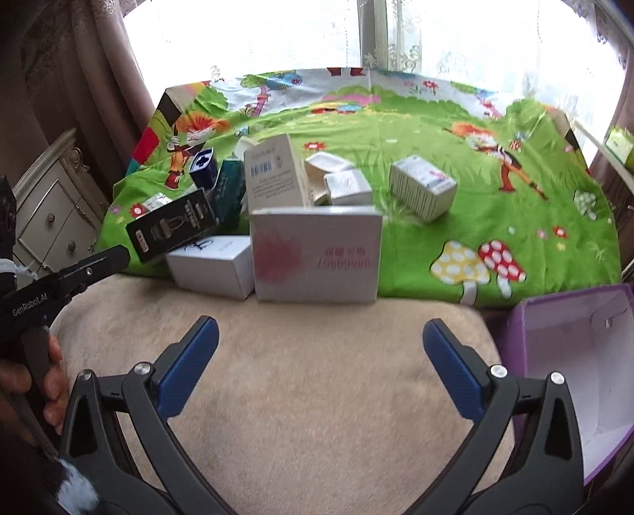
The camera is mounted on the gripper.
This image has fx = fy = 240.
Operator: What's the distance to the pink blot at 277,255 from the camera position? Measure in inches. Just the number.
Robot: 6.4
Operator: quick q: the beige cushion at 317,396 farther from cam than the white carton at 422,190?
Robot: Nope.
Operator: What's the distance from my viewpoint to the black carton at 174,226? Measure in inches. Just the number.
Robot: 7.4
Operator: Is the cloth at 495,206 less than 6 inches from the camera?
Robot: Nope.
